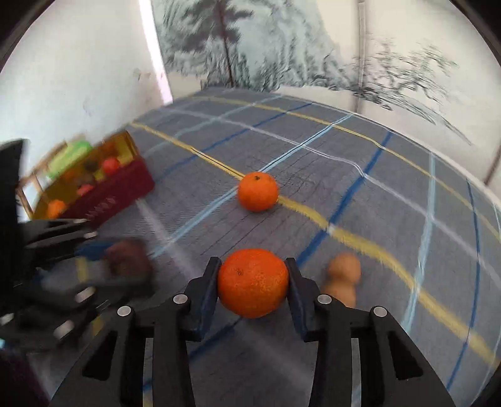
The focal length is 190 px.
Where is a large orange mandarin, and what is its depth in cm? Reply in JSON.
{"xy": [253, 277], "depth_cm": 9.2}
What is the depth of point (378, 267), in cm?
13.2
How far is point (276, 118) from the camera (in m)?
0.345
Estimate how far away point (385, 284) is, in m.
0.121
